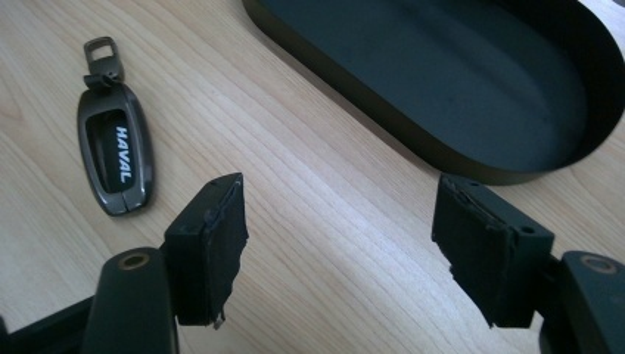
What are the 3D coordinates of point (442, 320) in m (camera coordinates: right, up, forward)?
(0.075, -0.083, 0.183)

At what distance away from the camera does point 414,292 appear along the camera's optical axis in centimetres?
18.7

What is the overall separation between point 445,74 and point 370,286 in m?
0.159

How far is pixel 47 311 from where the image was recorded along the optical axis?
180 mm

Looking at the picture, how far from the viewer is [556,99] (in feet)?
0.747

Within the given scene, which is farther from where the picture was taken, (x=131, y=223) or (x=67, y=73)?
(x=67, y=73)

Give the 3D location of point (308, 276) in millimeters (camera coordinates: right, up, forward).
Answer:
(-2, -59, 189)

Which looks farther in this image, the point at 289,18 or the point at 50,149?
the point at 289,18

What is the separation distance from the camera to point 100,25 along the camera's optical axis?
0.243 m

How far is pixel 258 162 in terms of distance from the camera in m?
0.210

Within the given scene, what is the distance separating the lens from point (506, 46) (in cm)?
24.1

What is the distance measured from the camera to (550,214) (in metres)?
0.203

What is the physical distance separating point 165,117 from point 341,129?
121 millimetres

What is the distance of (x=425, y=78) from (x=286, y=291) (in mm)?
174

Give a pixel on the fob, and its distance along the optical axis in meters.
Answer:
(115, 157), 0.193 meters

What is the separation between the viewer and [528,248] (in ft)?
0.214

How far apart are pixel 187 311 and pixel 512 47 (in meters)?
0.278

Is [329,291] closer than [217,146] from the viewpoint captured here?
Yes
